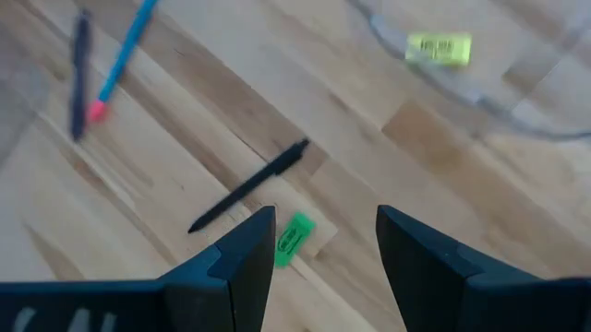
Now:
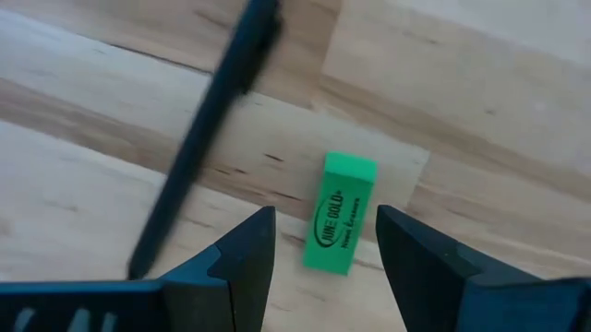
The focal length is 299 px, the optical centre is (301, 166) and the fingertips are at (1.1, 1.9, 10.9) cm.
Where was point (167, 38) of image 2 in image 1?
[256, 142]
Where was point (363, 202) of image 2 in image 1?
[303, 237]
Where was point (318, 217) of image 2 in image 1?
[282, 237]
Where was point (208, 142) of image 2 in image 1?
[253, 187]
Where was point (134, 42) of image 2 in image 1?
[242, 136]
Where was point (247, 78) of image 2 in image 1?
[279, 171]
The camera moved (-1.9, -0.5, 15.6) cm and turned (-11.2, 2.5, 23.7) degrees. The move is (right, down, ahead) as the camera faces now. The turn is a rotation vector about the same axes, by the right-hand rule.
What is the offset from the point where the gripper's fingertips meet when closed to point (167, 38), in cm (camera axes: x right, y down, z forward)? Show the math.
Match in image 1: (256, 142)
Lens distortion: small
Corrected for the turn = (256, 142) rotated by (11.2, -2.5, -23.7) degrees = (223, 107)
Disparity in y = 107 − 38 = 69 px
Pixels from centre = 107 − 166 = -59 px
Depth = (focal length × move down − pixels from centre × move ahead) ÷ disparity = (299 × (-0.5) − (-59) × 15.6) ÷ 69 = (-149.5 − (-920.4)) ÷ 69 = 770.9 ÷ 69 = 11.2 cm
Right of the camera = (x − centre x) × depth ÷ focal length = (167 − 301) × 11.2 ÷ 299 = -5.0 cm
Down from the camera = (y − centre y) × depth ÷ focal length = (38 − 166) × 11.2 ÷ 299 = -4.8 cm
From the fingertips = (right, down, depth) − fingertips = (-5.0, -4.8, 11.2) − (1.1, 1.9, 10.9) = (-6.1, -6.7, 0.3) cm
Between the fingers? no
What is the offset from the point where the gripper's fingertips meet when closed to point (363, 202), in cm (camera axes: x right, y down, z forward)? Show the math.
Match in image 1: (303, 237)
Lens distortion: small
Corrected for the turn = (303, 237) rotated by (11.2, -2.5, -23.7) degrees = (306, 175)
Disparity in x = 306 − 363 = -57 px
Pixels from centre = 306 − 301 = 5 px
Depth = (focal length × move right − pixels from centre × move ahead) ÷ disparity = (299 × (-1.9) − 5 × 15.6) ÷ (-57) = (-568.1 − 78) ÷ (-57) = -646.1 ÷ (-57) = 11.3 cm
Right of the camera = (x − centre x) × depth ÷ focal length = (363 − 301) × 11.3 ÷ 299 = 2.3 cm
Down from the camera = (y − centre y) × depth ÷ focal length = (202 − 166) × 11.3 ÷ 299 = 1.4 cm
From the fingertips = (right, down, depth) − fingertips = (2.3, 1.4, 11.3) − (1.1, 1.9, 10.9) = (1.2, -0.5, 0.4) cm
Between the fingers? maybe
